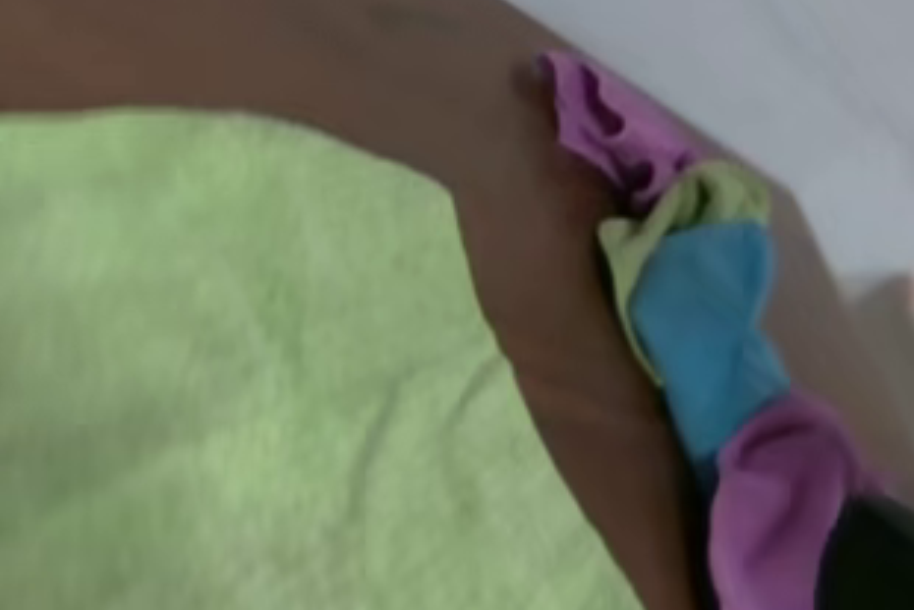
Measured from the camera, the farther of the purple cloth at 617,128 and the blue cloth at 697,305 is the purple cloth.
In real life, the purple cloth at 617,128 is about 13.0 cm long.
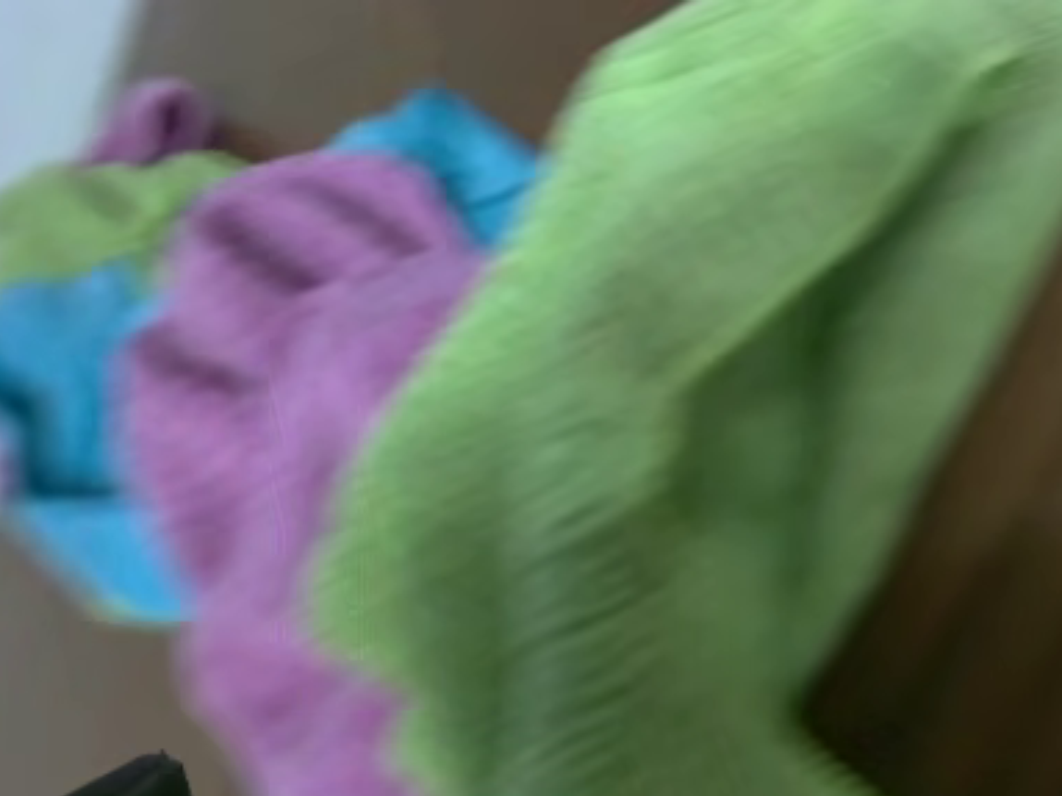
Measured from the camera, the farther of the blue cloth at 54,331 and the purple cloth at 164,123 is the purple cloth.
